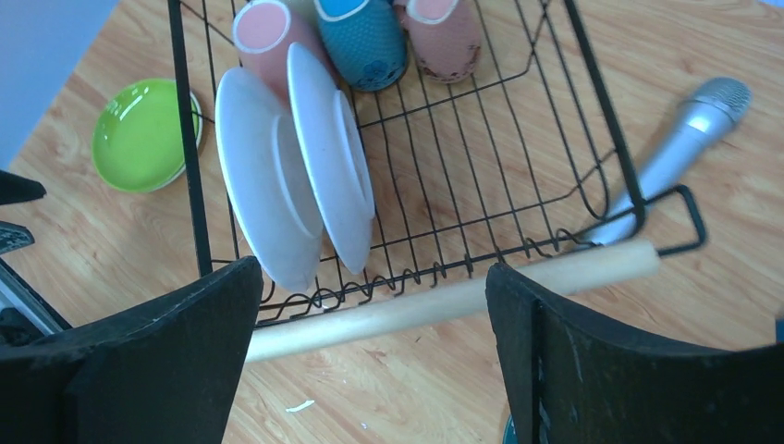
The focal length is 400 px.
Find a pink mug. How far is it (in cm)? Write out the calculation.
Position in the image: (439, 23)
Edge pixels: (412, 46), (476, 21)
Apparent size = √((476 − 412)² + (46 − 21)²) = 69 px
Physical size ≈ 6.2 cm
Distance from the camera = focal length × physical size / apparent size = 400 × 6.2 / 69 = 35.9 cm
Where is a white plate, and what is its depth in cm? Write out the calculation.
Position in the image: (263, 166)
Edge pixels: (234, 67), (299, 290)
Apparent size = √((299 − 234)² + (290 − 67)²) = 232 px
Physical size ≈ 18.2 cm
Distance from the camera = focal length × physical size / apparent size = 400 × 18.2 / 232 = 31.4 cm
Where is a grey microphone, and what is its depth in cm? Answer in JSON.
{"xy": [711, 111], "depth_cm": 33.8}
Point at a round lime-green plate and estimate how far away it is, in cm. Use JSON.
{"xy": [137, 134], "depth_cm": 51.7}
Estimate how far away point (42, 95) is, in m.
0.60
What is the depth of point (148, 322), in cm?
8.6
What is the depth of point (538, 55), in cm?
42.5
